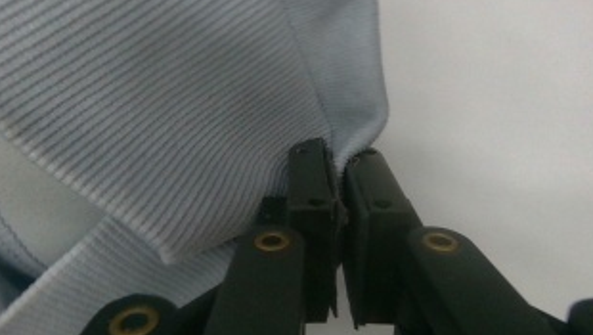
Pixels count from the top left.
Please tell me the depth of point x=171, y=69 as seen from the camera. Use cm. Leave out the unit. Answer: 8.5
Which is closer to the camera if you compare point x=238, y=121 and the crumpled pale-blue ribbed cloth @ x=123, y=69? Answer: crumpled pale-blue ribbed cloth @ x=123, y=69
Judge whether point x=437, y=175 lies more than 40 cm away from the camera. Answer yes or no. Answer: No.
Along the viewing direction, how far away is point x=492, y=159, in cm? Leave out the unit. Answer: 17.2
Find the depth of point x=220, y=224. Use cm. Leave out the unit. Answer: 10.4
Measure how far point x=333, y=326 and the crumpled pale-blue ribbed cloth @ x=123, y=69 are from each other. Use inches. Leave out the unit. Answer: 4.3
